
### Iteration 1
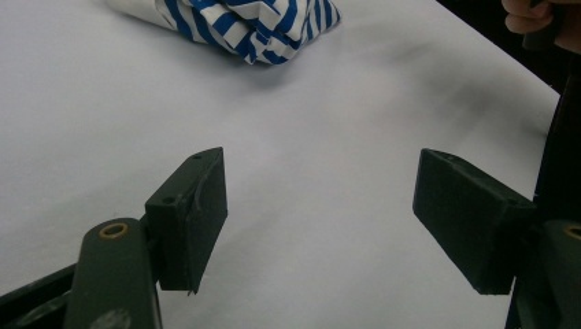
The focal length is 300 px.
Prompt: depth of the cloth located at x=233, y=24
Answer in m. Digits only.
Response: 0.191

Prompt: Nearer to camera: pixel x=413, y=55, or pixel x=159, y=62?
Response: pixel x=159, y=62

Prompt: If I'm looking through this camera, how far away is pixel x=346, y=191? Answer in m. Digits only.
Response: 0.191

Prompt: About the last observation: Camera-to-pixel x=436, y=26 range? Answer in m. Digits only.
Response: 0.425


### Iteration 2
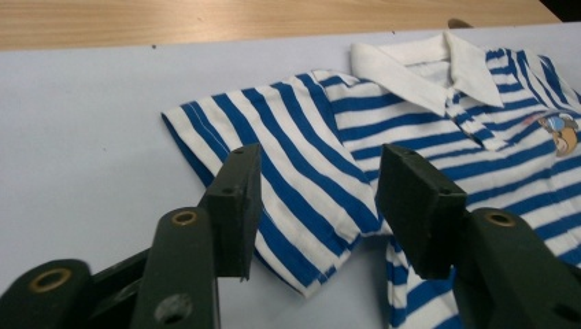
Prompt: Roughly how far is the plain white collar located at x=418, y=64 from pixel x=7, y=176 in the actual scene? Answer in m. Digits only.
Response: 0.271

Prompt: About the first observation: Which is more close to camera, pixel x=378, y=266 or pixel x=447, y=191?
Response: pixel x=447, y=191

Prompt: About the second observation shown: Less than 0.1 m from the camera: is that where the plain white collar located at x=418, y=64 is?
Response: no

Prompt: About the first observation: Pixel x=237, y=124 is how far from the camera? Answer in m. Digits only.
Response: 0.188

